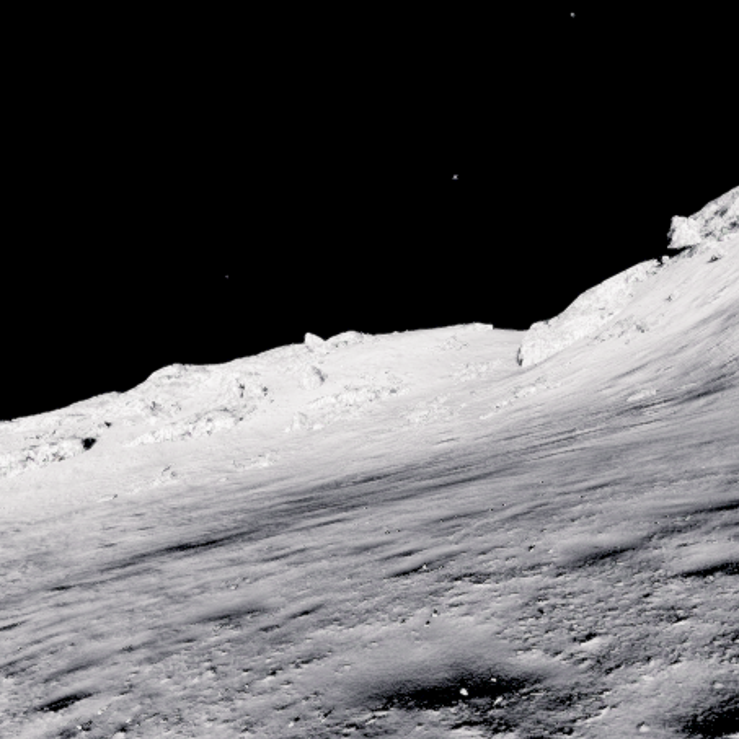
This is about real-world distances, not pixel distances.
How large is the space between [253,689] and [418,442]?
2976 cm

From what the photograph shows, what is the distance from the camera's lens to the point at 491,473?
1456 centimetres

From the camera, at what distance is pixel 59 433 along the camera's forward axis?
59337mm

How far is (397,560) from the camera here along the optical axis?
6795 mm

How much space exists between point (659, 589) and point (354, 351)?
203 ft

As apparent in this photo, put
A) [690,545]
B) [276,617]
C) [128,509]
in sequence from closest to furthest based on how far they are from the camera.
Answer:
[690,545] → [276,617] → [128,509]

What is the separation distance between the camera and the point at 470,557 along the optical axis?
5933mm

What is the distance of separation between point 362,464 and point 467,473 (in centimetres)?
1512

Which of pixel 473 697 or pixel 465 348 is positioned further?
pixel 465 348

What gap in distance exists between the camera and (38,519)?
3724cm

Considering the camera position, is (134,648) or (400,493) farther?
(400,493)

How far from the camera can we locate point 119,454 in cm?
5056

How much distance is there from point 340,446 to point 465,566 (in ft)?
114

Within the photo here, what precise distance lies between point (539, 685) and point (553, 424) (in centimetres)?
2422

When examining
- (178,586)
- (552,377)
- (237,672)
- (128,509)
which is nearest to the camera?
(237,672)

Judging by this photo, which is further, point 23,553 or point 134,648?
point 23,553

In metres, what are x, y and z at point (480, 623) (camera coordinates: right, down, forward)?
(0.87, 2.00, 3.91)

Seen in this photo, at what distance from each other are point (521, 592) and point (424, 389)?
146 ft

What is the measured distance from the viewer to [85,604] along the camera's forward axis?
10078 millimetres

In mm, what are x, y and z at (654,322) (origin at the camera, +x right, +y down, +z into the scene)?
(20810, -3263, 37961)

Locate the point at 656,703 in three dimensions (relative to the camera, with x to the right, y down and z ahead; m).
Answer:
(1.39, 1.63, 2.38)

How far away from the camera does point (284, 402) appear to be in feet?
181

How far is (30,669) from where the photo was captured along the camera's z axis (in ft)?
20.6
